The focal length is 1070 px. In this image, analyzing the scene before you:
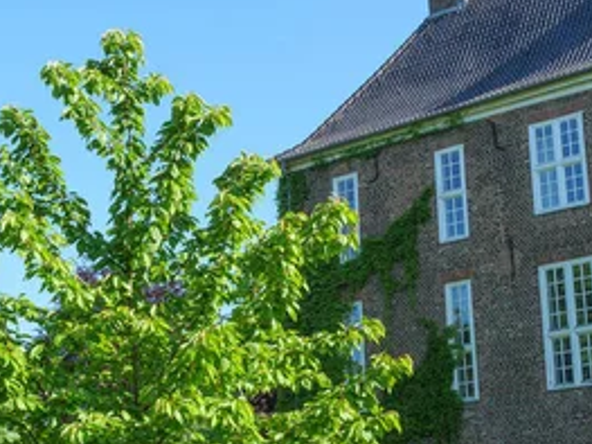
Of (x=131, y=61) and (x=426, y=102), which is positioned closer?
(x=131, y=61)

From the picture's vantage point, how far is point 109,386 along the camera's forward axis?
7.98m

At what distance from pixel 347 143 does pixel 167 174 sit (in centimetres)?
1538

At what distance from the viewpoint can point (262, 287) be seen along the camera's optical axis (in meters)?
8.27

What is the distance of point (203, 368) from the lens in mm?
7196

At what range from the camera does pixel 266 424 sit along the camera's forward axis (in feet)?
26.4

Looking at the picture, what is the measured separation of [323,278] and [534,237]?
15.3 ft

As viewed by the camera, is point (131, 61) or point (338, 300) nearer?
point (131, 61)

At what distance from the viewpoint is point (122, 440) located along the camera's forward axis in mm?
7380

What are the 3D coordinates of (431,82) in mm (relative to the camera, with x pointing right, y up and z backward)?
(3011, 3076, -24002)

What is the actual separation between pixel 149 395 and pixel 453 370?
1381 cm

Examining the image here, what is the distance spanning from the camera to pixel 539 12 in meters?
23.7

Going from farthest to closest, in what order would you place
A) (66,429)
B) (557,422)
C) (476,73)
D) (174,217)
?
1. (476,73)
2. (557,422)
3. (174,217)
4. (66,429)

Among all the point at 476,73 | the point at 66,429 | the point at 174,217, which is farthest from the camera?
the point at 476,73

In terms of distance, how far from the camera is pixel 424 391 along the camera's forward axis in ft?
68.6

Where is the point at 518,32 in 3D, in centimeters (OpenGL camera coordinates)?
(485, 408, -2347)

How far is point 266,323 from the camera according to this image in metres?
8.23

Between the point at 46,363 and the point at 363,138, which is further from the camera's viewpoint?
the point at 363,138

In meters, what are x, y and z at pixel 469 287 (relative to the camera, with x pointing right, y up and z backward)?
(3.45, -1.30, -21.08)

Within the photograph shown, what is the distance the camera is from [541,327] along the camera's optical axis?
19.9m

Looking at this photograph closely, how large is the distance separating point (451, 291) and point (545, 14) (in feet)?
21.8

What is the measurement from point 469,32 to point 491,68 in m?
2.25

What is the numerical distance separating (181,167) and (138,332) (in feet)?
5.05
